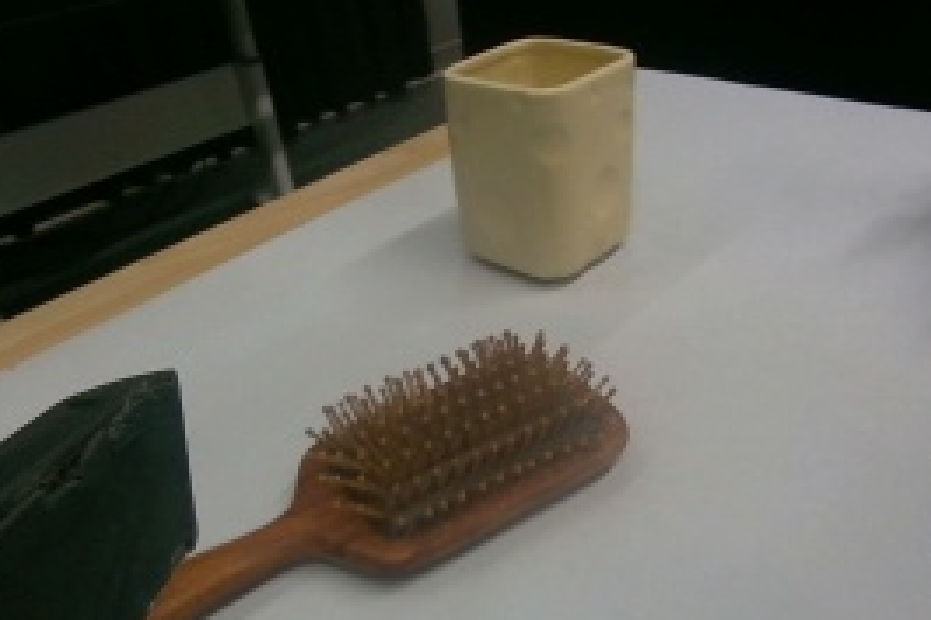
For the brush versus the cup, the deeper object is the cup.
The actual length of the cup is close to 140 millimeters.
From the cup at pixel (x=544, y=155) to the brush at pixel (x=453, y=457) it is 175 millimeters.
